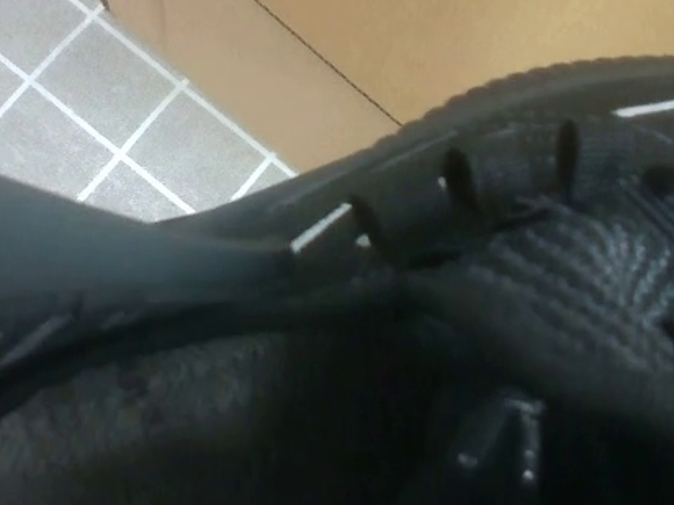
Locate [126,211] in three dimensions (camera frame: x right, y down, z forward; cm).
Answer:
(-8.5, -1.7, 39.5)

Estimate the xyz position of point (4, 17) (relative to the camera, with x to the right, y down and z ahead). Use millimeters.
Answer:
(-139, -99, 404)

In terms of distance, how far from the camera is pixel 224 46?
1.110 feet

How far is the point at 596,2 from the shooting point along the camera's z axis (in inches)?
17.09

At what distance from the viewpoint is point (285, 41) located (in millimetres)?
298

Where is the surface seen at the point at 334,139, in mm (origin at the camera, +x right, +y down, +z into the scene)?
(-1, -39, 342)

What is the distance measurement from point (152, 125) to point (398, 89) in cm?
10.4

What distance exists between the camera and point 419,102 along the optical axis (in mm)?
417

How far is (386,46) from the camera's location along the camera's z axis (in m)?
0.420

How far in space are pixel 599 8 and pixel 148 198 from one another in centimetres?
20.9

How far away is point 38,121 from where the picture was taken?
397 mm

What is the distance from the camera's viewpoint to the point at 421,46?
422mm

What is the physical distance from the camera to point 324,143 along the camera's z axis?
1.162 feet

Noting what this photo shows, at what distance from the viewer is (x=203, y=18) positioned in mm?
330
